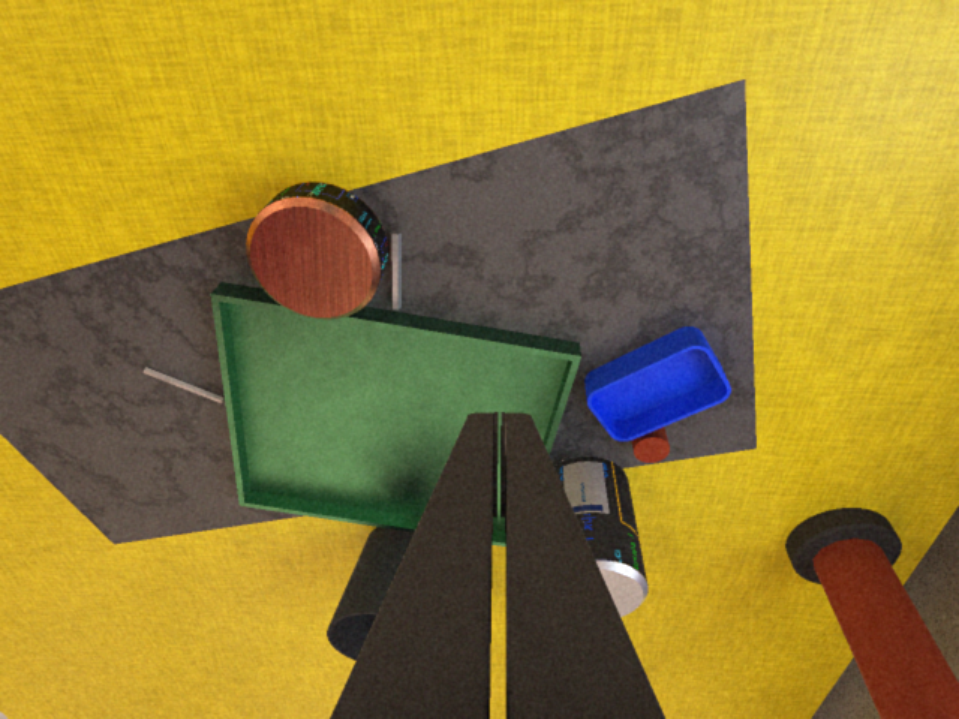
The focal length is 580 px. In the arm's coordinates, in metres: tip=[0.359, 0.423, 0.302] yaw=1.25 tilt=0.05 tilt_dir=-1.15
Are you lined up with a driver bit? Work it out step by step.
Driver bit: at (396, 268)
Where the gripper would land: (516, 137)
Gap right in the image ≈ -0.079 m
Gap up in the image ≈ -0.084 m
Image right, in the arm's axes = (cos(yaw), sin(yaw)) = (cos(1.25), sin(1.25)) = (0.315, 0.949)
Image up, in the arm's axes = (-sin(yaw), cos(yaw)) = (-0.949, 0.315)
Move = gap right * image right + gap up * image up = -0.079 * (0.315, 0.949) + (-0.084) * (-0.949, 0.315) = (0.055, -0.101) m
Target = tip + move = (0.359, 0.423) + (0.055, -0.101) = (0.414, 0.322) m
Length of the move = sqrt(0.055^2 + (-0.101)^2) = 0.115 m
Lined up (within 0.02 m)? 0.115 >= 0.02, so no
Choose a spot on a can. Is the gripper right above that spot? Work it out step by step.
Can: at (318, 250)
Where the gripper would land: (516, 137)
Gap right in the image ≈ -0.120 m
Gap up in the image ≈ -0.059 m
Image right, in the arm's axes = (cos(yaw), sin(yaw)) = (cos(1.25), sin(1.25)) = (0.315, 0.949)
Image up, in the arm's axes = (-sin(yaw), cos(yaw)) = (-0.949, 0.315)
Move = gap right * image right + gap up * image up = -0.120 * (0.315, 0.949) + (-0.059) * (-0.949, 0.315) = (0.018, -0.132) m
Target = tip + move = (0.359, 0.423) + (0.018, -0.132) = (0.377, 0.291) m
Length of the move = sqrt(0.018^2 + (-0.132)^2) = 0.133 m
Lined up (within 0.02 m)? 0.133 >= 0.02, so no
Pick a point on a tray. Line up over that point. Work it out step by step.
Tray: at (658, 385)
Where the gripper would land: (516, 137)
Gap right in the image ≈ 0.111 m
Gap up in the image ≈ -0.182 m
Image right, in the arm's axes = (cos(yaw), sin(yaw)) = (cos(1.25), sin(1.25)) = (0.315, 0.949)
Image up, in the arm's axes = (-sin(yaw), cos(yaw)) = (-0.949, 0.315)
Move = gap right * image right + gap up * image up = 0.111 * (0.315, 0.949) + (-0.182) * (-0.949, 0.315) = (0.208, 0.048) m
Target = tip + move = (0.359, 0.423) + (0.208, 0.048) = (0.567, 0.471) m
Length of the move = sqrt(0.208^2 + 0.048^2) = 0.213 m
Already lined up (within 0.02 m)? 0.213 >= 0.02, so no
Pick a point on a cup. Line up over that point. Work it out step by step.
Cup: at (366, 589)
Where the gripper would land: (516, 137)
Gap right in the image ≈ -0.121 m
Gap up in the image ≈ -0.355 m
Image right, in the arm's axes = (cos(yaw), sin(yaw)) = (cos(1.25), sin(1.25)) = (0.315, 0.949)
Image up, in the arm's axes = (-sin(yaw), cos(yaw)) = (-0.949, 0.315)
Move = gap right * image right + gap up * image up = -0.121 * (0.315, 0.949) + (-0.355) * (-0.949, 0.315) = (0.299, -0.227) m
Target = tip + move = (0.359, 0.423) + (0.299, -0.227) = (0.658, 0.196) m
Length of the move = sqrt(0.299^2 + (-0.227)^2) = 0.375 m
Already lined up (within 0.02 m)? 0.375 >= 0.02, so no
